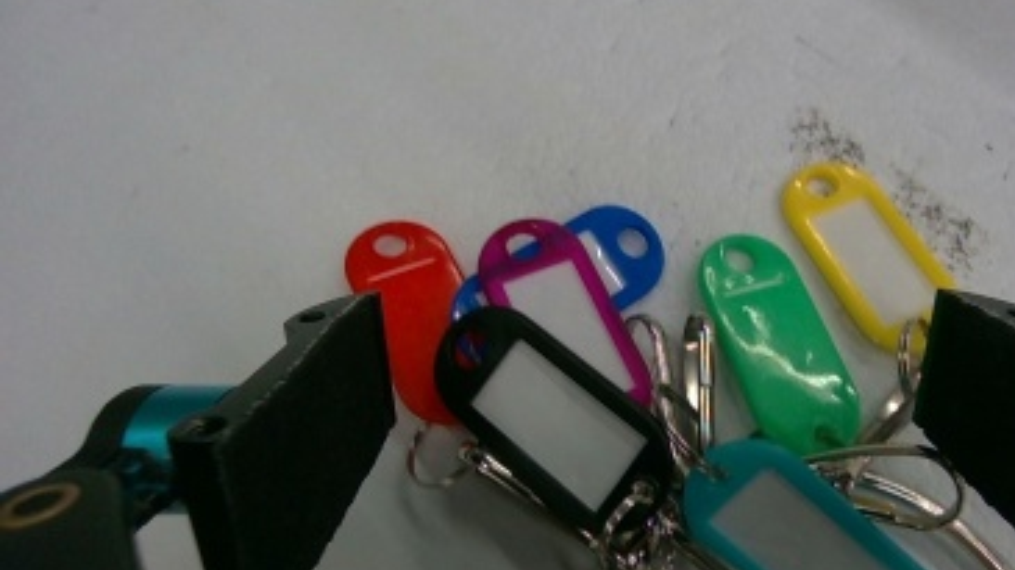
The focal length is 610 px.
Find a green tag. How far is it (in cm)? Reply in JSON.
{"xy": [780, 351], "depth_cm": 11.6}
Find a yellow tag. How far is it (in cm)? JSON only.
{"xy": [882, 271], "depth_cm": 12.6}
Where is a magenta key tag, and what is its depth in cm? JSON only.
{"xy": [546, 282], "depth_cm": 11.9}
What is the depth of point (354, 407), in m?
0.082
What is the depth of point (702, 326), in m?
0.119
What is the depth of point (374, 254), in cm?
12.7
